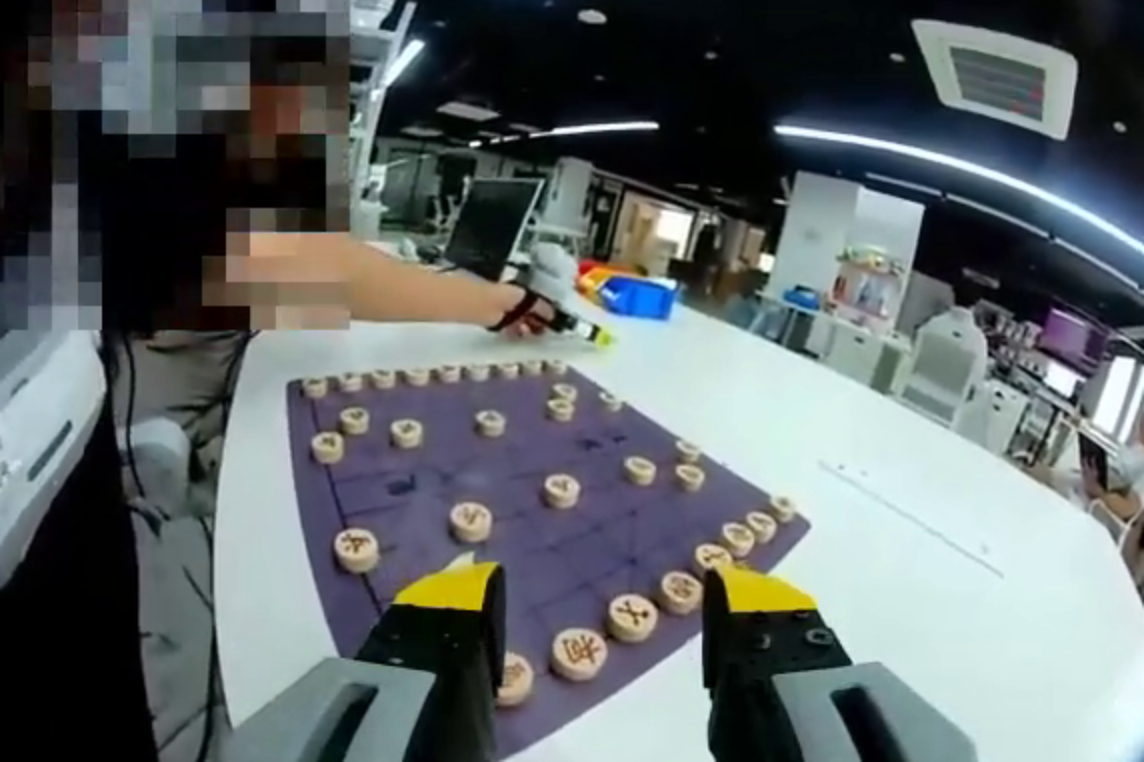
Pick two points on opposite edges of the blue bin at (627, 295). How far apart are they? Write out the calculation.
True size ≈ 18.4 cm
Opposite edges: (600, 292), (673, 302)
Apparent size = sqrt((673 - 600)^2 + (302 - 292)^2) = 74 px
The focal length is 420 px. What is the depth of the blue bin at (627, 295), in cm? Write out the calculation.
Depth = focal length * true size / apparent size = 420 * 18.4 / 74 = 104.4 cm
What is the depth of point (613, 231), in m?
5.561
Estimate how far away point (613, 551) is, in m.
0.268
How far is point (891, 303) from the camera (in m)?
3.143
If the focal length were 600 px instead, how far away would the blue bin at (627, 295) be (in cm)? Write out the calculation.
Depth = focal length * true size / apparent size = 600 * 18.4 / 74 = 149.2 cm
